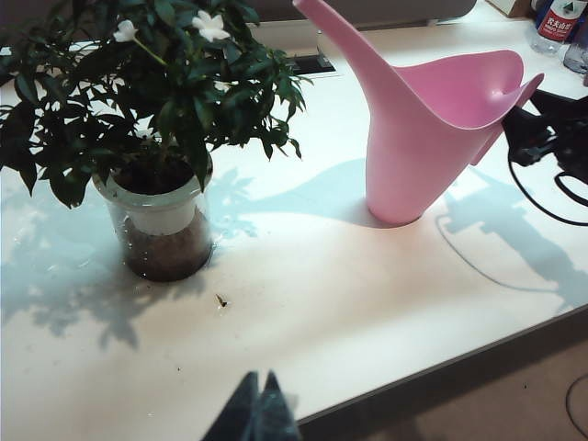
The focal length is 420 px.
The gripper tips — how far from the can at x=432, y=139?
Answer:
It's 378 mm.
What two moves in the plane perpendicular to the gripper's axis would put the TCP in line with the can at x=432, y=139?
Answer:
Move the gripper 138 mm to the right and 53 mm down.
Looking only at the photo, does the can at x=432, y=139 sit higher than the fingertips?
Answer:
Yes.
